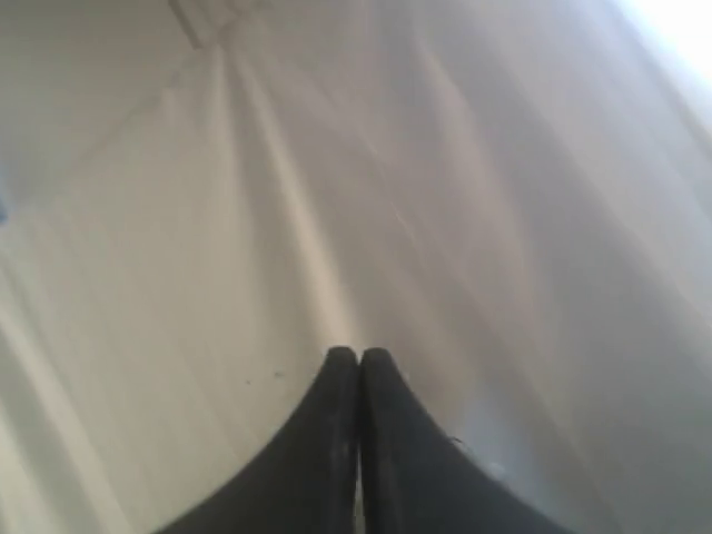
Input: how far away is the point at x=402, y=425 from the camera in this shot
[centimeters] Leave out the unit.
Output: 8.5
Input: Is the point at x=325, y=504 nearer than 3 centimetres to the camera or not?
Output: no
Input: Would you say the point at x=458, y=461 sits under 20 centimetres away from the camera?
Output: yes
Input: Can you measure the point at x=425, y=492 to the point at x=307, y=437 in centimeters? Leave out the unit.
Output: 2.1
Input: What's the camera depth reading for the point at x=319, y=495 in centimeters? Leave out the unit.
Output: 6.6
